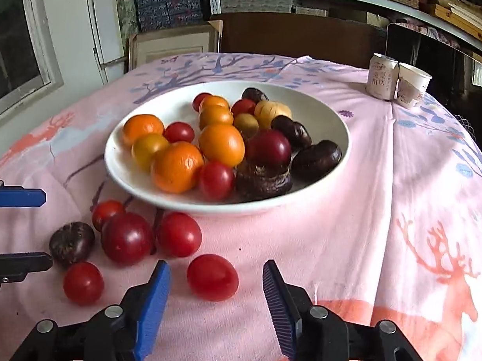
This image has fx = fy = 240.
### What's the grasp width for the red tomato? Tell me briefly.
Maybe 3.0 centimetres.

### For this image, determine the depth of the white plate. Answer in a sentence.
The white plate sits about 22.5 centimetres away.

### For this image, determine the depth of the can. Answer in a sentence.
It's about 34.1 centimetres away.

### How far into the scene is the red tomato, counting from the camera? Answer in a sentence.
Its depth is about 13.1 centimetres.

